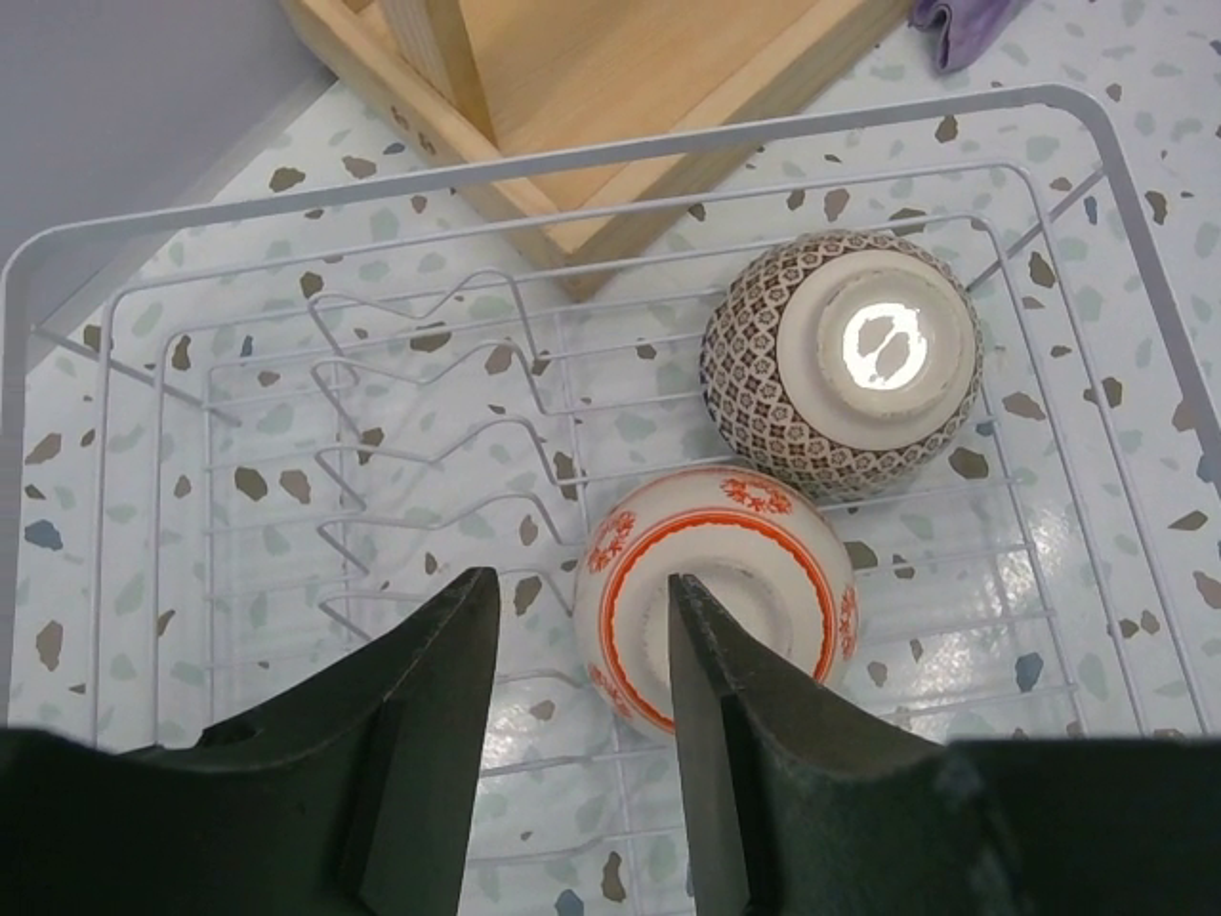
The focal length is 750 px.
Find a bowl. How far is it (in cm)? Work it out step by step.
Pixel: (727, 525)
Endpoints: (577, 635), (843, 549)
Apparent span = sqrt((843 - 577)**2 + (635 - 549)**2) = 280 px
Real span ~ 10.3 cm
Distance from the camera = focal length * real span / apparent span = 750 * 10.3 / 280 = 27.6 cm
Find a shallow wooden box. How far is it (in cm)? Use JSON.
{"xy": [579, 71], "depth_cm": 40.6}
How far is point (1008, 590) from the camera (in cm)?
33.6
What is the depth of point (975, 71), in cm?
40.4
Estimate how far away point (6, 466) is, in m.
0.25
